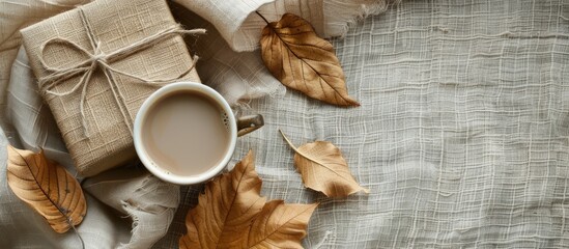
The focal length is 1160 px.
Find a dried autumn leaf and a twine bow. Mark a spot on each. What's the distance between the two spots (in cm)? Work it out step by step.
Dried autumn leaf: pixel (304, 60), depth ≈ 103.0 cm
Twine bow: pixel (105, 65), depth ≈ 96.3 cm
Gap in the image plane ≈ 16.6 cm
Depth gap = 103.0 - 96.3 = 6.7 cm
Total distance = √(gap in the image plane² + depth gap²) = √(16.6² + 6.7²) = 17.9 cm
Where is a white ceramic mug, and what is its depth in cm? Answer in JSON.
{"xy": [221, 103], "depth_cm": 97.4}
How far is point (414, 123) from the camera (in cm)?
103.8
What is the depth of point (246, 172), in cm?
99.6
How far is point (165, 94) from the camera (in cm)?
96.7
